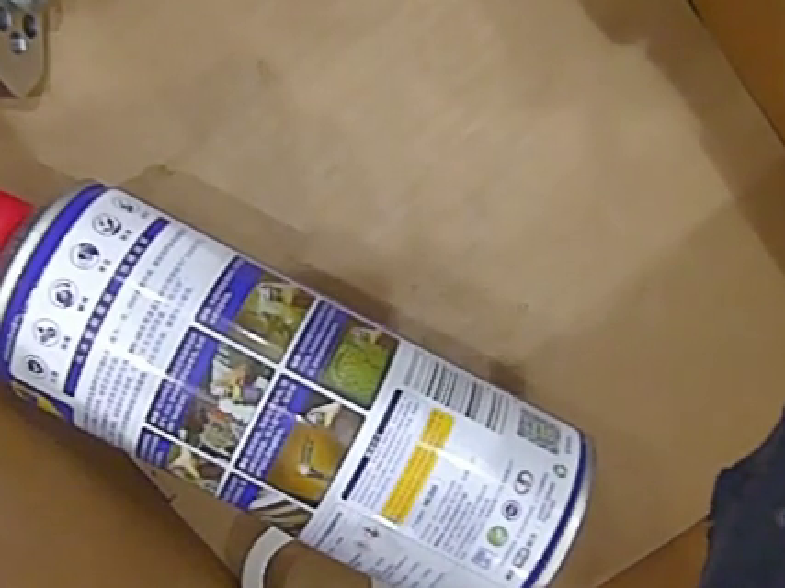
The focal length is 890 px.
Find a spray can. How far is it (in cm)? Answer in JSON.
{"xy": [285, 407], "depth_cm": 21.7}
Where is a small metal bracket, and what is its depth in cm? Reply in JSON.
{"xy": [4, 21], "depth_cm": 24.0}
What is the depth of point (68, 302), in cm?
21.5
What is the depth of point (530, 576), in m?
0.223
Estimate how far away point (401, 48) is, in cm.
25.4
